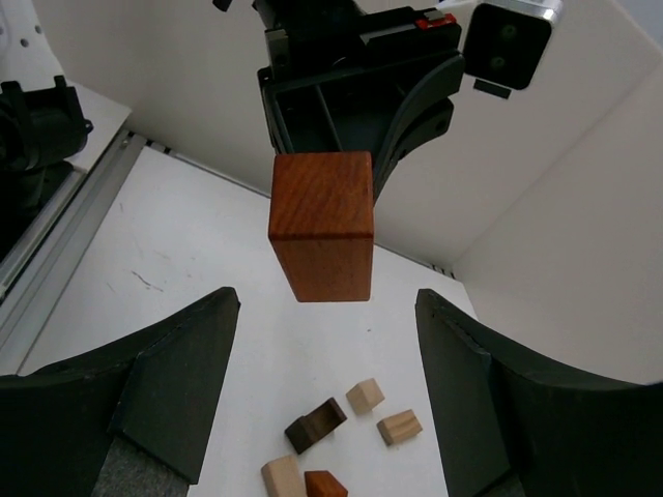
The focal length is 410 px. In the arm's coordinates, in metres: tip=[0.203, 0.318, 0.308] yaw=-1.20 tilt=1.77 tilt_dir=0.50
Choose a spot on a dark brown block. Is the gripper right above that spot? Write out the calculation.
Dark brown block: pixel (321, 212)
Going straight down, the gripper lands at: (324, 297)
Offset right in the image ≈ -0.023 m
Offset up in the image ≈ -0.008 m (measured in the arm's xy plane; from this camera angle, the point appears above the landing spot)
Image right, in the arm's axes = (cos(yaw), sin(yaw)) = (cos(-1.20), sin(-1.20)) = (0.362, -0.932)
Image up, in the arm's axes = (-sin(yaw), cos(yaw)) = (0.932, 0.362)
Move = offset right × image right + offset up × image up = -0.023 × (0.362, -0.932) + (-0.008) × (0.932, 0.362) = (-0.016, 0.019) m
Target = tip + move = (0.203, 0.318) + (-0.016, 0.019) = (0.187, 0.337) m
Distance to move = √((-0.016)² + 0.019²) = 0.025 m
Lined up (within 0.02 m)? 0.025 ≥ 0.02, so no
